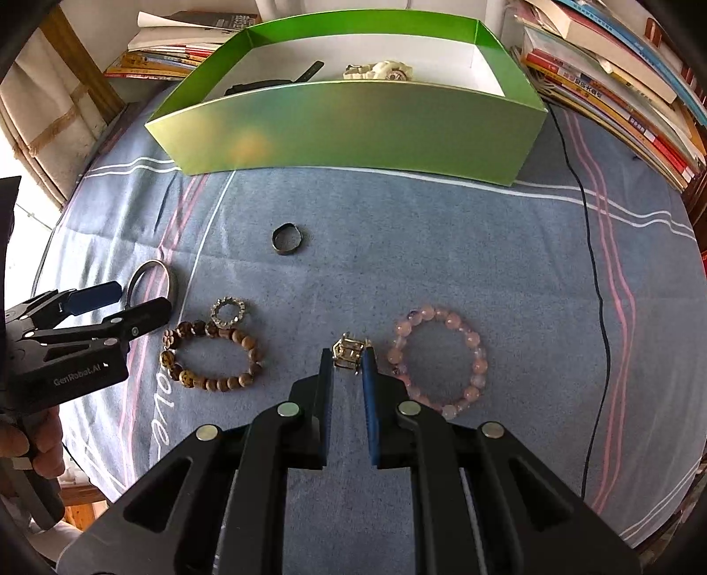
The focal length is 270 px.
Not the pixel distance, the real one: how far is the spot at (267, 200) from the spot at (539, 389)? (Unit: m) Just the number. 0.215
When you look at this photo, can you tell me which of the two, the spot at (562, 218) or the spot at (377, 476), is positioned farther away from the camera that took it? spot at (562, 218)
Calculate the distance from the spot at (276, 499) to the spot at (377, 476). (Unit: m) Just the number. 0.095
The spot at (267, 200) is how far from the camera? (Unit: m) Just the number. 0.182
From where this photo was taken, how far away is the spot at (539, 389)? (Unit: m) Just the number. 0.120
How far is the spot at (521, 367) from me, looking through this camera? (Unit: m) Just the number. 0.127
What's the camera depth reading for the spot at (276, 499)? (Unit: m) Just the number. 0.045
